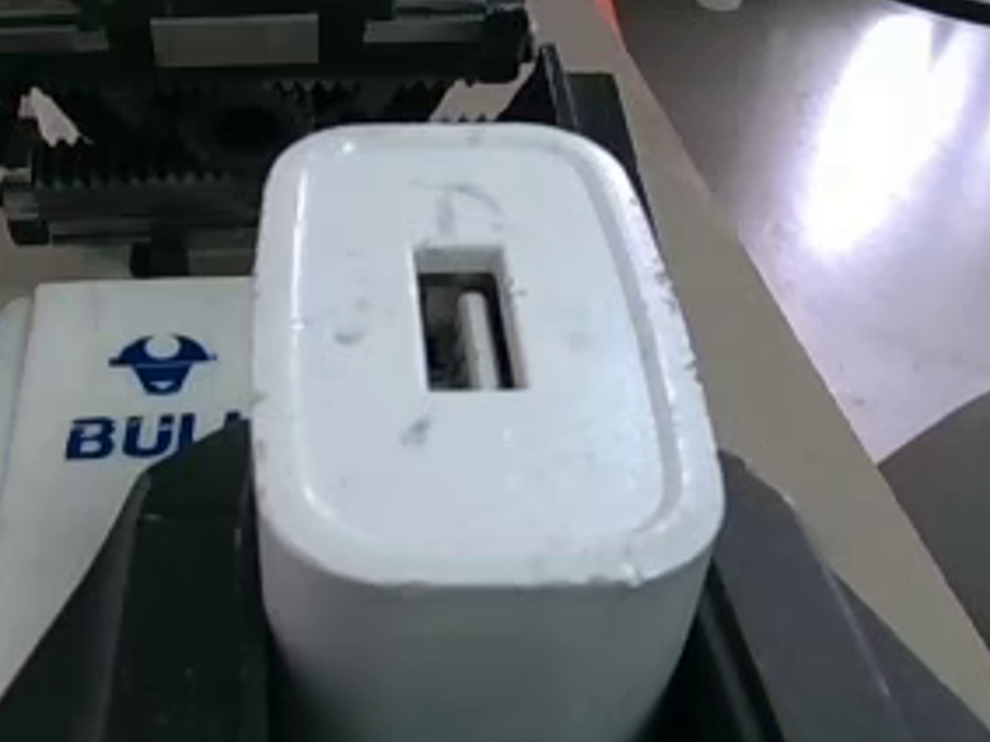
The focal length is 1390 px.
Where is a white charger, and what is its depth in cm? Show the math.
Position in the image: (481, 428)
Opposite edges: (263, 580), (704, 559)
Size in pixels = √((704 - 263)² + (580 - 559)²) = 441 px
Real size ≈ 2.1 cm
Depth = focal length · real size / size in pixels = 1390 · 2.1 / 441 = 6.6 cm
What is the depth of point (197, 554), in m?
0.078
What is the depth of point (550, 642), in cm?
6.7
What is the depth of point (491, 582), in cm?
6.5
